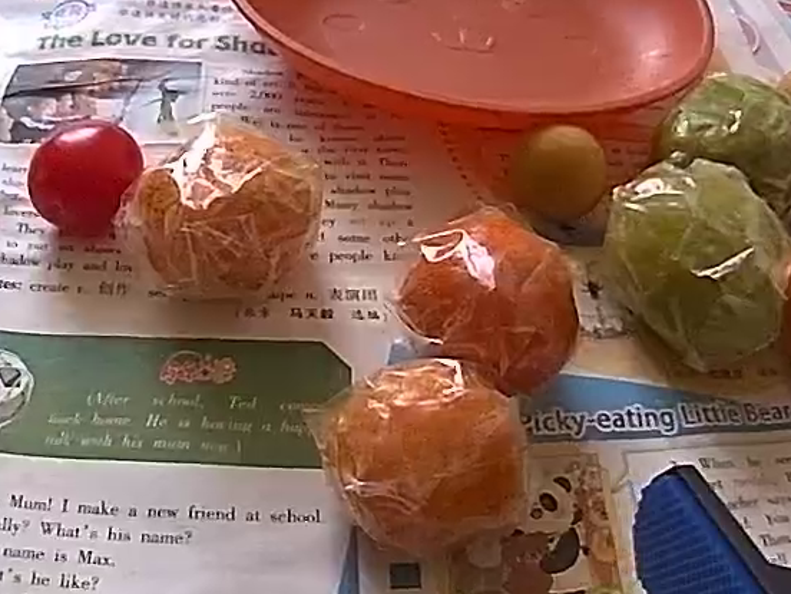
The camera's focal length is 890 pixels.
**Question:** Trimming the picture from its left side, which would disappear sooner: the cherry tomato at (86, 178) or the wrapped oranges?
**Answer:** The cherry tomato

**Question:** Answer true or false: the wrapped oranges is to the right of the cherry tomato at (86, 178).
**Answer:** True

